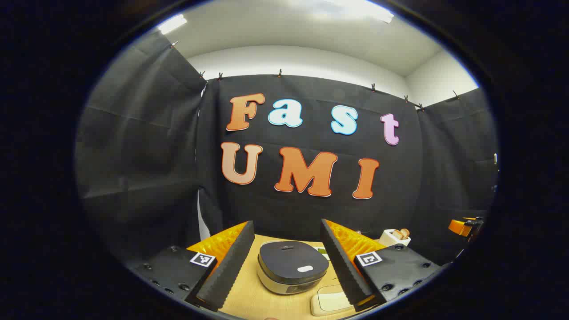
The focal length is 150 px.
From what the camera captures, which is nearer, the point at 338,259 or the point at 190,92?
the point at 338,259

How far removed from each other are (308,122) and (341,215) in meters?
0.748

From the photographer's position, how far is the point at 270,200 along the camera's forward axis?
91.1 centimetres

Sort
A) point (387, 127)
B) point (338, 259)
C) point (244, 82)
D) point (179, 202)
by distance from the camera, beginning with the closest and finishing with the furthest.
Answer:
point (338, 259) < point (179, 202) < point (387, 127) < point (244, 82)

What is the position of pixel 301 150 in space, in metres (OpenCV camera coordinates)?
(0.109, -0.087, 0.896)

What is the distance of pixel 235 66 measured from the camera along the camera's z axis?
3.221 feet

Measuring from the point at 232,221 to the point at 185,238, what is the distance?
45.9 cm

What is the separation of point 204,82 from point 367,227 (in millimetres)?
1887

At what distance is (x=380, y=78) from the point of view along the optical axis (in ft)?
3.068

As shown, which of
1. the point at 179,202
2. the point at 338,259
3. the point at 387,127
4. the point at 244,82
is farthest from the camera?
the point at 244,82

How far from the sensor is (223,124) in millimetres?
965

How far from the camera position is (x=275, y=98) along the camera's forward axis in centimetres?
95.0

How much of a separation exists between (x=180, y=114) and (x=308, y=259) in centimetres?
118.8

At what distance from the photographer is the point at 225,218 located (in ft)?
3.406

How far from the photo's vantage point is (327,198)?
863 mm

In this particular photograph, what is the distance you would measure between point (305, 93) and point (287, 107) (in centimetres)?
19.1

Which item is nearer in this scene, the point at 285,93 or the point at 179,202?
the point at 179,202

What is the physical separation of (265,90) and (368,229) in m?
1.410

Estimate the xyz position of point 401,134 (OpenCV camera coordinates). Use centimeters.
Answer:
(91.5, -25.4, 81.7)

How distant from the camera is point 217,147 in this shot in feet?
3.279

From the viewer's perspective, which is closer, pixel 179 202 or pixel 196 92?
pixel 179 202

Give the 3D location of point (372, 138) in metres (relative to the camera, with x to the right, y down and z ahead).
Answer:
(0.614, -0.188, 0.848)

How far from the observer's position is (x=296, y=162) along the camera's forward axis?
89.3 centimetres
